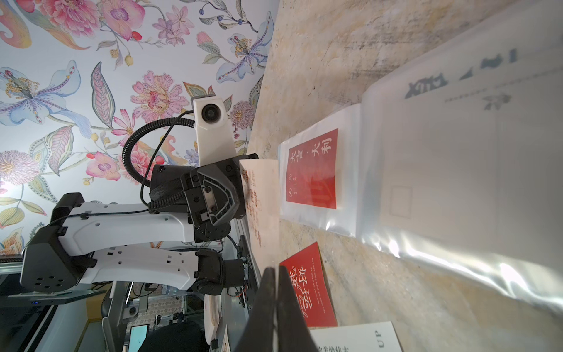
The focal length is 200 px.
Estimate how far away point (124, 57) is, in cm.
51.9
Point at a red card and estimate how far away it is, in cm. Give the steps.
Position in the image: (311, 159)
Opposite edges: (310, 204), (312, 139)
Apparent span = sqrt((312 - 310)**2 + (204 - 139)**2) = 65 px
Physical span ~ 9.3 cm
Distance from the camera = focal length * physical span / apparent span = 200 * 9.3 / 65 = 28.6 cm
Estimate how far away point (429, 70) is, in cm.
13.7
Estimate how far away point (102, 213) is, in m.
0.28
